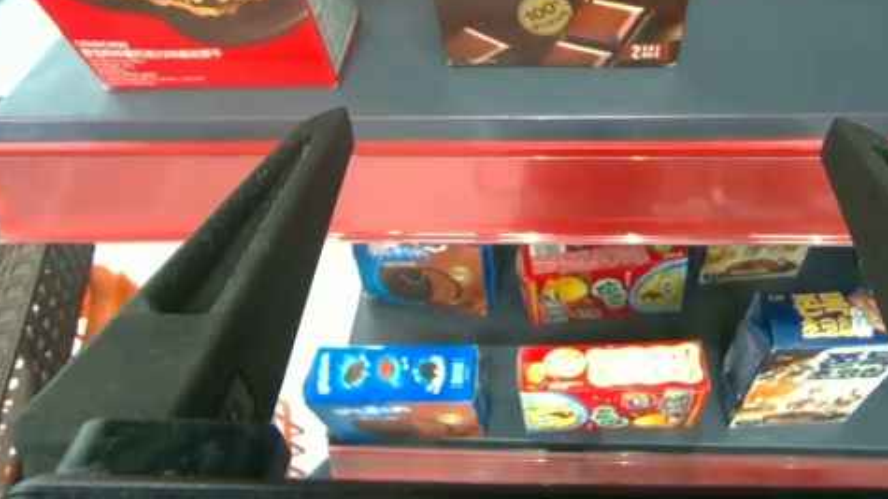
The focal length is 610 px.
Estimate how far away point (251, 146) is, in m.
0.221
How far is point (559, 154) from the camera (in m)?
0.214
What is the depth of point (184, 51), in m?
0.221
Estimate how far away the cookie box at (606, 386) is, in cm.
48.0
